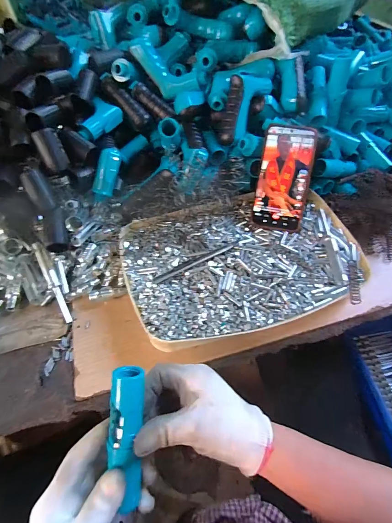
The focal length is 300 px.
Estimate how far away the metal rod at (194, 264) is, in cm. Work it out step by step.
Edges: (153, 281), (238, 242)
Physical size across the line of sight ≈ 13.1 cm
Apparent size = √((238 − 153)² + (281 − 242)²) = 94 px
Distance from the camera = focal length × physical size ÷ apparent size = 300 × 13.1 ÷ 94 = 41.8 cm
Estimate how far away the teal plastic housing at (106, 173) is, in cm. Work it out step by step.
Edges: (111, 147), (100, 199)
Physical size across the line of sight ≈ 8.8 cm
Apparent size = √((111 − 100)² + (199 − 147)²) = 53 px
Distance from the camera = focal length × physical size ÷ apparent size = 300 × 8.8 ÷ 53 = 49.8 cm
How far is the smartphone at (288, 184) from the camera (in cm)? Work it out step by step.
Edges: (293, 126), (275, 230)
Physical size across the line of sight ≈ 16.6 cm
Apparent size = √((293 − 275)² + (230 − 126)²) = 106 px
Distance from the camera = focal length × physical size ÷ apparent size = 300 × 16.6 ÷ 106 = 47.0 cm
